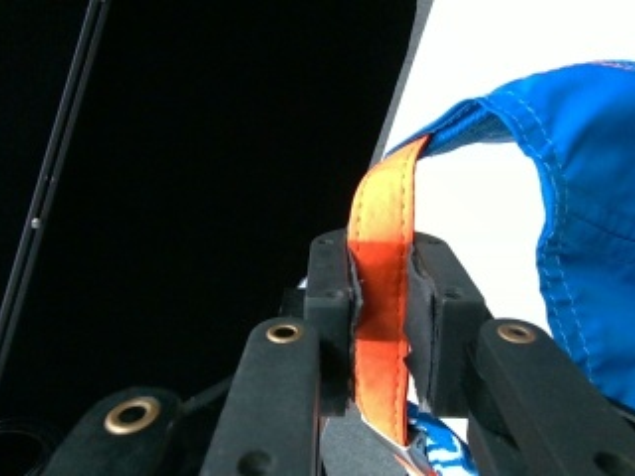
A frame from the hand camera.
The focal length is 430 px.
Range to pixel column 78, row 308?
115.8 centimetres
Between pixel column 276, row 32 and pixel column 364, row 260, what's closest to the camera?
pixel column 364, row 260
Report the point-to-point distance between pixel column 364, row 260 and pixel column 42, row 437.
144.2 centimetres
